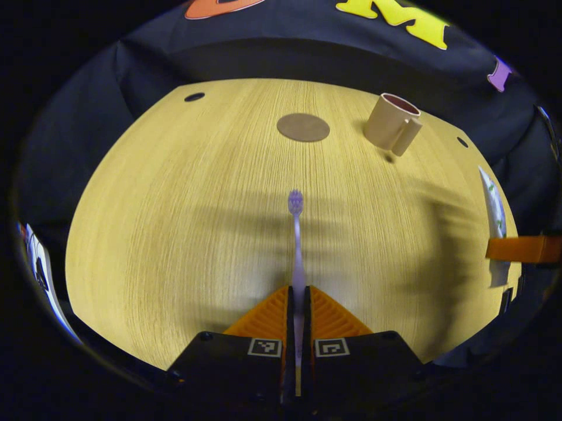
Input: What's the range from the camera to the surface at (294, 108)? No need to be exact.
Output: I'd estimate 34 centimetres.
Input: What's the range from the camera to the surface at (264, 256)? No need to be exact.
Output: I'd estimate 19 centimetres.
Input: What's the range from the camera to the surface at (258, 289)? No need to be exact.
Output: I'd estimate 17 centimetres.
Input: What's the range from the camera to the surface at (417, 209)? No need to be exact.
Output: I'd estimate 23 centimetres.
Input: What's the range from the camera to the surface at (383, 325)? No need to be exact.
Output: I'd estimate 15 centimetres.
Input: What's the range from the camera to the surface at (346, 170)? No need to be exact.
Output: I'd estimate 25 centimetres.
